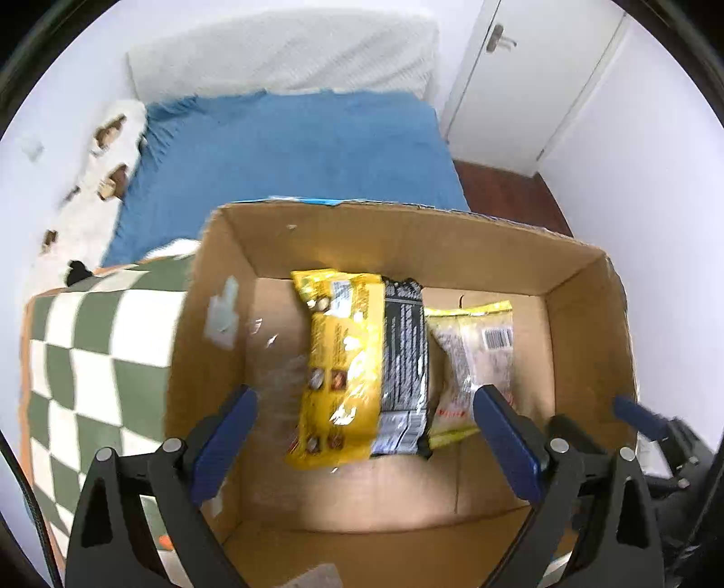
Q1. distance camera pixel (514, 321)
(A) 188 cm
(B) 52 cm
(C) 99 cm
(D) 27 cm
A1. D

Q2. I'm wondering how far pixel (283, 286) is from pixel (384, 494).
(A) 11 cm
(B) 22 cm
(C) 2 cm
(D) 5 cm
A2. B

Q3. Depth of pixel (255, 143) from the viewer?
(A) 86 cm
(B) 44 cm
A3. A

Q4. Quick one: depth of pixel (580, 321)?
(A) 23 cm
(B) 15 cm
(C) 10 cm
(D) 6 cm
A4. A

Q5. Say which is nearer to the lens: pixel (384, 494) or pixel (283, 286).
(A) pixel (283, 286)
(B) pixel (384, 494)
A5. B

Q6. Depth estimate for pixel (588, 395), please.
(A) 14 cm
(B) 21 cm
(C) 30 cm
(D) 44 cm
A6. B

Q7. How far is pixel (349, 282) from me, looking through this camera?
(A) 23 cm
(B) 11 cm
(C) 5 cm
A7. A

